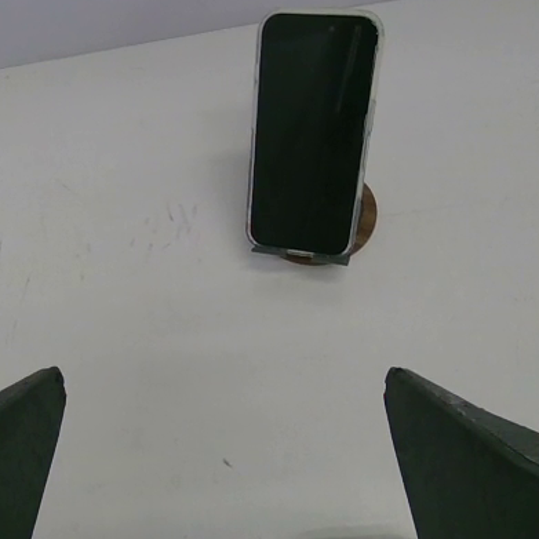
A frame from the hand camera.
Operator: Would the test x < width / 2 evaluate to true for the brown round stand @ (371,217)?
Robot: No
Operator: From the camera's perspective, should a hand pushing the phone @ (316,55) sideways toward the gripper start on its left or right side?
Robot: Right
Operator: If the left side of the image is trimmed away right up to the gripper, is the phone removed?
Robot: No
